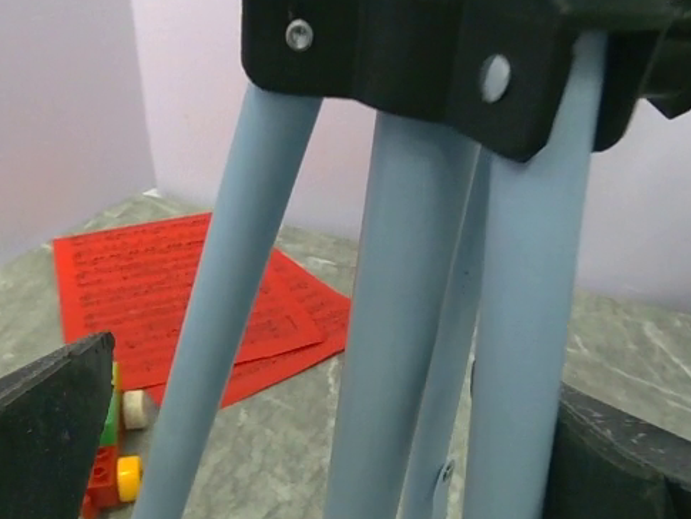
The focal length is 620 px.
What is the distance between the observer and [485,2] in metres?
0.08

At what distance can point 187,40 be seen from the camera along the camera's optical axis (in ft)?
2.36

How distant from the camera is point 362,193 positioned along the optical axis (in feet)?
2.33

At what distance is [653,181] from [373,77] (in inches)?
22.30

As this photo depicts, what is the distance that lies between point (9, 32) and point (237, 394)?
0.43m

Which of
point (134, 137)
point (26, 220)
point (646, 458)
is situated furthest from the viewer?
point (134, 137)

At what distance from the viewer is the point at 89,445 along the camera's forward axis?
130 millimetres

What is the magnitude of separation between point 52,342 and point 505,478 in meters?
0.51

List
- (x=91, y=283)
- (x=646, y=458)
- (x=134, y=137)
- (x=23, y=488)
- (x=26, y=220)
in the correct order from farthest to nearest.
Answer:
(x=134, y=137)
(x=26, y=220)
(x=91, y=283)
(x=23, y=488)
(x=646, y=458)

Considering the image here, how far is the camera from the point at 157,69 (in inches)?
29.67

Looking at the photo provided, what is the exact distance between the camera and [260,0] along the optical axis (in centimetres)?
9.6

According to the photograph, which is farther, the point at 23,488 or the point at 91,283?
the point at 91,283

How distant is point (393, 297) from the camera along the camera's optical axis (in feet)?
0.34

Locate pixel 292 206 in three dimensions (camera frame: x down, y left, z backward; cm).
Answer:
(-6.5, 6.6, -75.5)

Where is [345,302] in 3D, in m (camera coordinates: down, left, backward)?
(0.042, 0.001, -0.588)

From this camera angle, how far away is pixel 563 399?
103mm

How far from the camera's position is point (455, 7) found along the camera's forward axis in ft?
0.29

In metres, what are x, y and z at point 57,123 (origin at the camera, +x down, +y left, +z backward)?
(-0.150, 0.317, -0.663)

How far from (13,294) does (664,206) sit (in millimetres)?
630

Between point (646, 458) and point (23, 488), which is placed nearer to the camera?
point (646, 458)

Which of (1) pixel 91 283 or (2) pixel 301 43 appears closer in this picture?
(2) pixel 301 43

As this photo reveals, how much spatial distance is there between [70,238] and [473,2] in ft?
2.20

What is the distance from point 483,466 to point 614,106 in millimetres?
55
